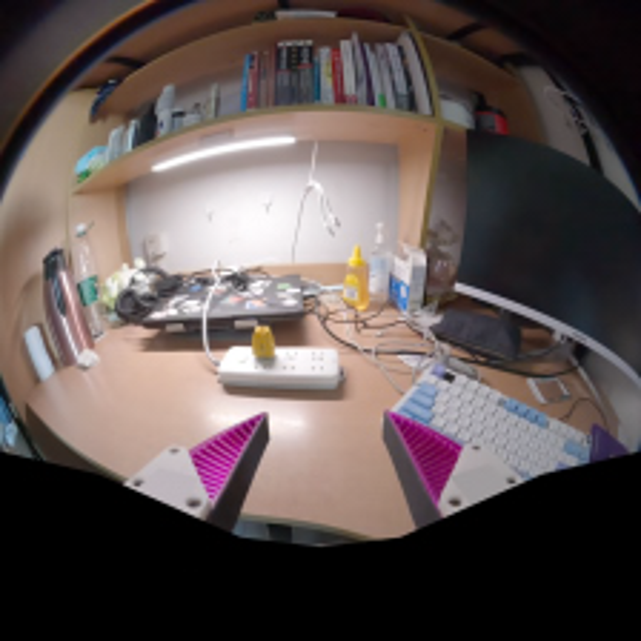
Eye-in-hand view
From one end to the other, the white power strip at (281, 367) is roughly 6.9in.
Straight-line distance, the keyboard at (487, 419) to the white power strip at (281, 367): 11.3in.
